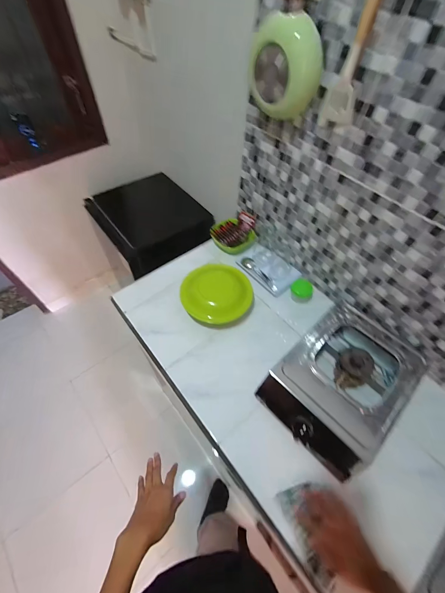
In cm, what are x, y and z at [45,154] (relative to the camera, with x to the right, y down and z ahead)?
(-85.0, -68.2, 126.2)

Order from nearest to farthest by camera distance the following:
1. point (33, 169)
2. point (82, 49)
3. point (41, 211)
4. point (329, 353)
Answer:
point (329, 353)
point (82, 49)
point (33, 169)
point (41, 211)

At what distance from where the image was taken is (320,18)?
20.60 inches

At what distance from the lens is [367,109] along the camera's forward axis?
0.548 meters

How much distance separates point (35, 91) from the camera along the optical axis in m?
1.111

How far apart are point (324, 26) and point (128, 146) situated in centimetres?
116.7

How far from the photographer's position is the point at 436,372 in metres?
0.752

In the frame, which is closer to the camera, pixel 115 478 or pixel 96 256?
pixel 115 478

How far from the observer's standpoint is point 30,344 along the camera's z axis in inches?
68.68

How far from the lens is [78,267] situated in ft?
5.743

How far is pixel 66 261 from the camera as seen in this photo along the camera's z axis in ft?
5.541

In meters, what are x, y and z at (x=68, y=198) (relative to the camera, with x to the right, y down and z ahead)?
(-0.850, -0.540, 1.456)

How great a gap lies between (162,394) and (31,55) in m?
1.593

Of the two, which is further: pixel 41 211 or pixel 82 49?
pixel 41 211

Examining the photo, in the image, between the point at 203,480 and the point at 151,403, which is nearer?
the point at 203,480

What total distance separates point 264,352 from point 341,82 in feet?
2.186

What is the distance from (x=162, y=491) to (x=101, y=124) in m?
1.534

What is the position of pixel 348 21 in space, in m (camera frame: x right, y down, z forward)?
(0.238, -0.520, 0.498)

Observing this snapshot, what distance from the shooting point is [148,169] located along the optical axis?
4.909ft

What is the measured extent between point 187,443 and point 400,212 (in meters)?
1.337

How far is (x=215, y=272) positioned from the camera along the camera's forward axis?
841 millimetres

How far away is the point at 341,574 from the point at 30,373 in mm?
1837

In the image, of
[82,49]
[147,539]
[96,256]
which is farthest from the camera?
[96,256]
